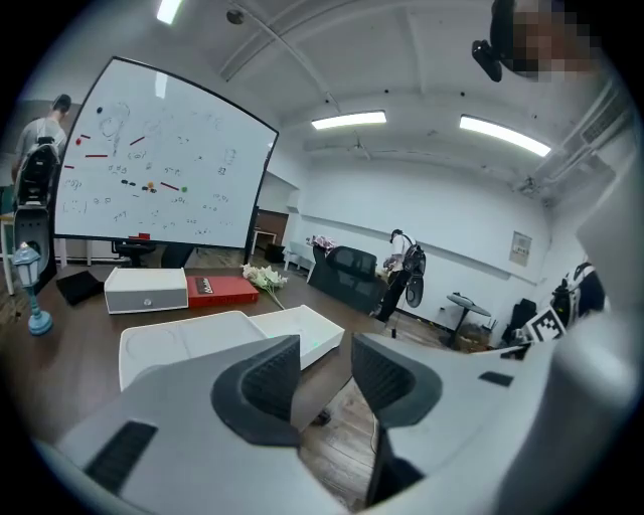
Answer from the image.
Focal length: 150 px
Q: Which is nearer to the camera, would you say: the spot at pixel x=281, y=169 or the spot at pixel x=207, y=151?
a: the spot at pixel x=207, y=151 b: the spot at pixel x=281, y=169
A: a
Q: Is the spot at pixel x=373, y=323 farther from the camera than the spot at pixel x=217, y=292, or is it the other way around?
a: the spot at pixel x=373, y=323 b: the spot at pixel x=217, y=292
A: a
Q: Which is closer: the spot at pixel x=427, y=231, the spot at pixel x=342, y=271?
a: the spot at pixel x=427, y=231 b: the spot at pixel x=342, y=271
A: b
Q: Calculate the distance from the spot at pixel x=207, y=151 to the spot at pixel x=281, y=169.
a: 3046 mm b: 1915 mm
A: a
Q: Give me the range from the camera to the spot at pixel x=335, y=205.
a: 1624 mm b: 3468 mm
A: b
